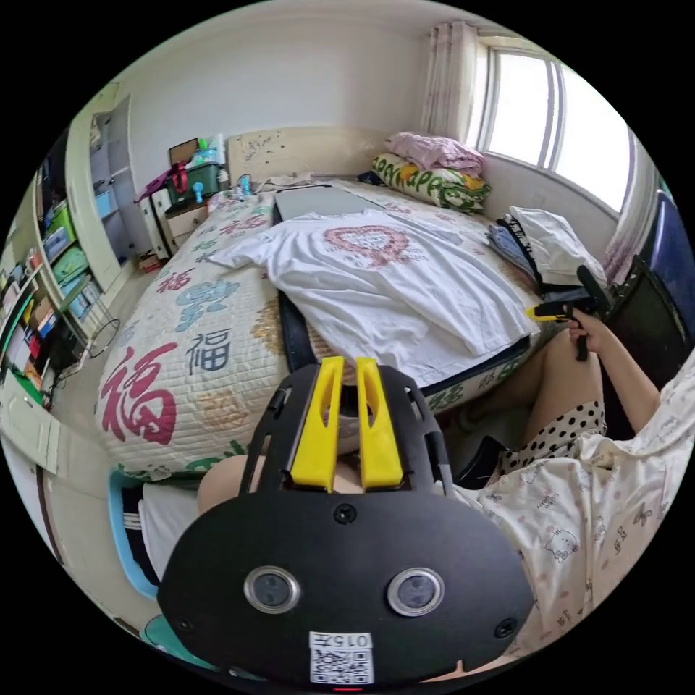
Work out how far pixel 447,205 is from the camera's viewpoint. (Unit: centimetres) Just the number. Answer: 153.2
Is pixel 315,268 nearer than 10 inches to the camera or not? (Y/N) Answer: N
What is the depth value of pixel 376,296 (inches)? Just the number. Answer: 18.5
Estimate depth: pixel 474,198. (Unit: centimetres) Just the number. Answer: 149.1
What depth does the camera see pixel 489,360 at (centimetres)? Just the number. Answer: 43.4
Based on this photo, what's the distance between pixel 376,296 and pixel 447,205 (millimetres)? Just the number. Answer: 1906
